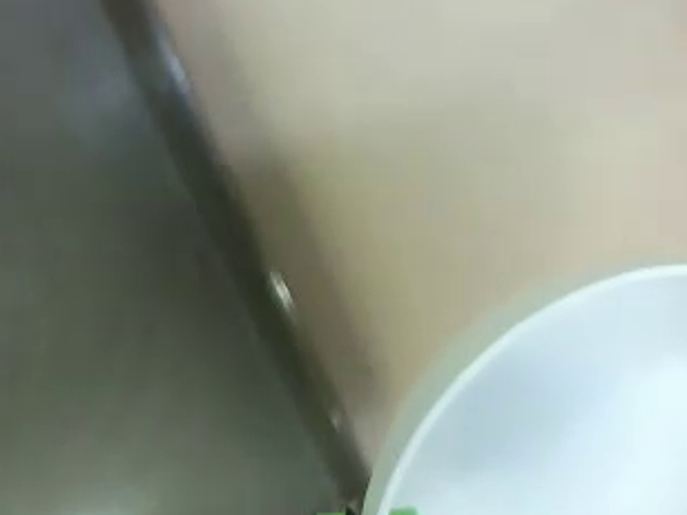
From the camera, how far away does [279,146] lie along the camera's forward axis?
11.35 inches

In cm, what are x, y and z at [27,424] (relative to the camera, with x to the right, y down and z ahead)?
(-12.3, 6.6, 29.6)

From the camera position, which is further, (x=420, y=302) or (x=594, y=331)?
(x=420, y=302)

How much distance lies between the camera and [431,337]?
332 mm

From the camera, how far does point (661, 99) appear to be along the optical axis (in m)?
0.320

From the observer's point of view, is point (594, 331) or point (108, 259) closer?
point (594, 331)

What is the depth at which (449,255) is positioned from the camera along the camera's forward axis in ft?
1.054

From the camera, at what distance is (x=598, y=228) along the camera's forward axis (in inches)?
13.18

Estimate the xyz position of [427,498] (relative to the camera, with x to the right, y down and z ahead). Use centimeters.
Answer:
(1.6, 4.7, 15.3)

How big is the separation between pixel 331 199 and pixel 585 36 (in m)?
0.119

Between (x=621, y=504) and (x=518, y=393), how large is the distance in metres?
0.042

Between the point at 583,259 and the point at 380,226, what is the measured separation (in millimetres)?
94

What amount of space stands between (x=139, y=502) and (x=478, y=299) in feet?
0.541

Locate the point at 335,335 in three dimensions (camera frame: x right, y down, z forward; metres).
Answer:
(-0.003, 0.031, 0.322)

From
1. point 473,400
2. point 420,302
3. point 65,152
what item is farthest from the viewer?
point 420,302

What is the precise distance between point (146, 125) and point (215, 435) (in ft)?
0.421

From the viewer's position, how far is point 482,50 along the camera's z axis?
0.293 m

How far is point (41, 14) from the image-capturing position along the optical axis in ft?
0.799

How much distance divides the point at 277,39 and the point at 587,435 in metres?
0.177

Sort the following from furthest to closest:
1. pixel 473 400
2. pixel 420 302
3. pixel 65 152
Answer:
pixel 420 302
pixel 65 152
pixel 473 400

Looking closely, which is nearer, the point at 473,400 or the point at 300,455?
the point at 473,400

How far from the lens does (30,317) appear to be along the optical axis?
0.919ft

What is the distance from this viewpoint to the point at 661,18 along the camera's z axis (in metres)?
0.307
